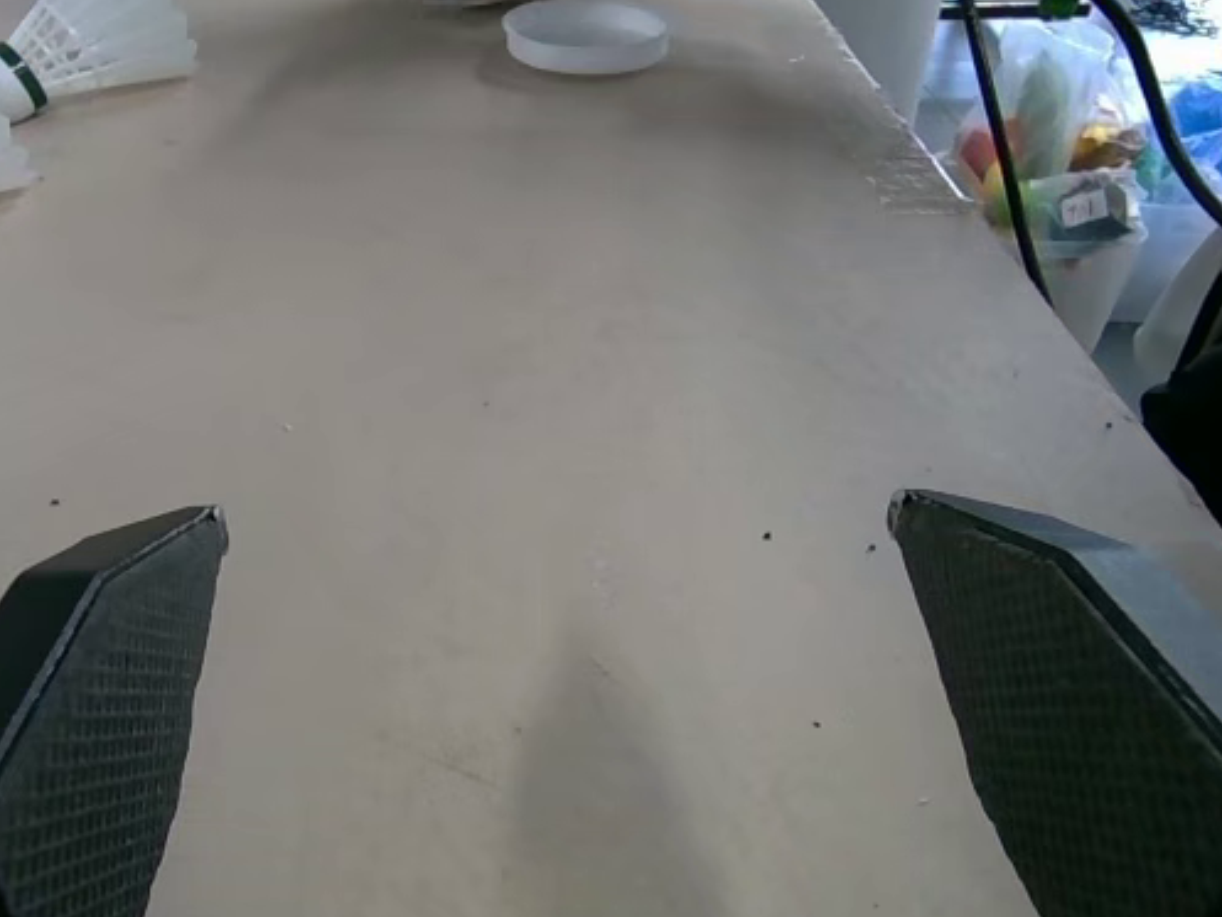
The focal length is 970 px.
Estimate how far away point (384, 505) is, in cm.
19.0
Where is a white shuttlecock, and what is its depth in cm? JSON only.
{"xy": [104, 28], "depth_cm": 35.2}
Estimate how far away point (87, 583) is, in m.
0.074
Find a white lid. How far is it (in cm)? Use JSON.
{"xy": [569, 35], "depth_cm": 38.8}
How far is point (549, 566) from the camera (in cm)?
17.6
